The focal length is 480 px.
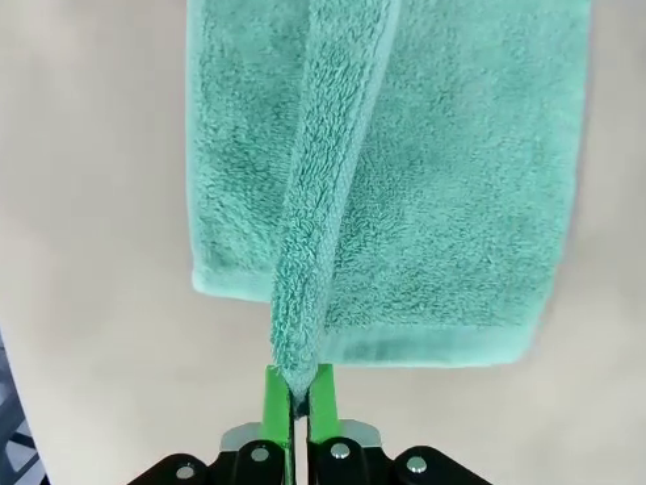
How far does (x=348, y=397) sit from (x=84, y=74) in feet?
0.755

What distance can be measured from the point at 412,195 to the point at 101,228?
6.50 inches

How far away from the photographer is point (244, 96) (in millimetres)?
207

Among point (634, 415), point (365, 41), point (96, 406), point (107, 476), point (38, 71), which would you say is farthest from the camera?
point (107, 476)

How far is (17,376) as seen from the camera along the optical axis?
0.966 ft

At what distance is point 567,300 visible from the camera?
233 mm

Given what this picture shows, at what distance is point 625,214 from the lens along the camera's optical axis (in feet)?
0.699

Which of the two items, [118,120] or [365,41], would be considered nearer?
[365,41]

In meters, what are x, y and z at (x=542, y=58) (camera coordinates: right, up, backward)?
(0.097, 0.082, -0.185)

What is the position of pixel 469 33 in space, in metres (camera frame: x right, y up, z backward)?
(0.063, 0.089, -0.184)

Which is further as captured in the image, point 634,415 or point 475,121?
point 634,415

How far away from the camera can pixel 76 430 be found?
307 mm

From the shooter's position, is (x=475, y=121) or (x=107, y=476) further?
(x=107, y=476)

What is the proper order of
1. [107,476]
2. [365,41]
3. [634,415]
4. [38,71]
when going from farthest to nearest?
[107,476] → [634,415] → [38,71] → [365,41]

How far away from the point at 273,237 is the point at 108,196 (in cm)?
9.3

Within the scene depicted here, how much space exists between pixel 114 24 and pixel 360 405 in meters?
0.248

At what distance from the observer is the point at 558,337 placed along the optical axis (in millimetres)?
241

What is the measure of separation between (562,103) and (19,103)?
0.916ft

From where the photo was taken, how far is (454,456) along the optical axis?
0.279 meters

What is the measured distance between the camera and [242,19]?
0.197 meters

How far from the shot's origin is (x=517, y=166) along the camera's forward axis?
0.203 meters

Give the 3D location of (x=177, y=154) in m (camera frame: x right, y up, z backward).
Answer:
(-0.071, 0.044, -0.224)

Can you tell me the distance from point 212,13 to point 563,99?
0.164 m
